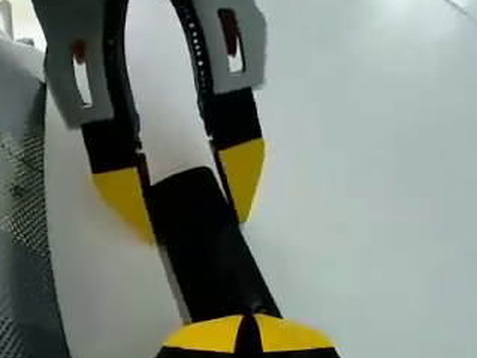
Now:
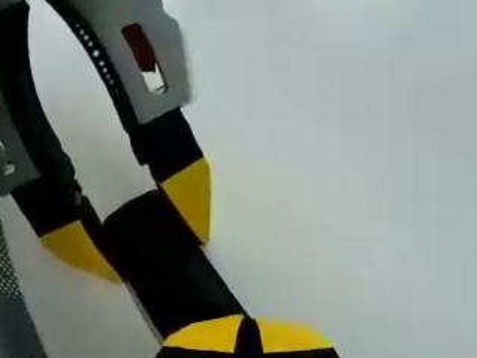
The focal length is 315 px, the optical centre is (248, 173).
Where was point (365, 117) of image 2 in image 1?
[407, 144]
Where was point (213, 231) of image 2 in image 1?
[252, 212]
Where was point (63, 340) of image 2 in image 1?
[83, 286]
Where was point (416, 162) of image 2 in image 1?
[446, 193]
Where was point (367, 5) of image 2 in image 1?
[423, 47]
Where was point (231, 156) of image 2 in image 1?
[282, 153]
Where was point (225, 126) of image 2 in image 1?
[281, 126]
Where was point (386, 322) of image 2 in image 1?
[397, 330]
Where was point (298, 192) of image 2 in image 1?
[338, 196]
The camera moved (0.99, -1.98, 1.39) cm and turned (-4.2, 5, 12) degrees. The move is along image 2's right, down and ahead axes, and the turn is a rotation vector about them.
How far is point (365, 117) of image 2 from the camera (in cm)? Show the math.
Same point in image 1: (407, 144)
Lens distortion: too large to triangulate
Depth by eye ~ 19.5 cm
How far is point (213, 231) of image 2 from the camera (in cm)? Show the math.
Same point in image 1: (252, 212)
Lens distortion: small
Corrected for the turn = (252, 212) rotated by (4.2, -5, -12) degrees = (230, 190)
Disparity in y = 190 - 231 = -41 px
Pixels from centre = 190 - 173 = 17 px
Depth = (focal length * move down - pixels from centre * move ahead) / disparity = (315 * (-1.98) - 17 * 1.39) / (-41) = (-623.7 - 23.63) / (-41) = -647.33 / (-41) = 15.8 cm
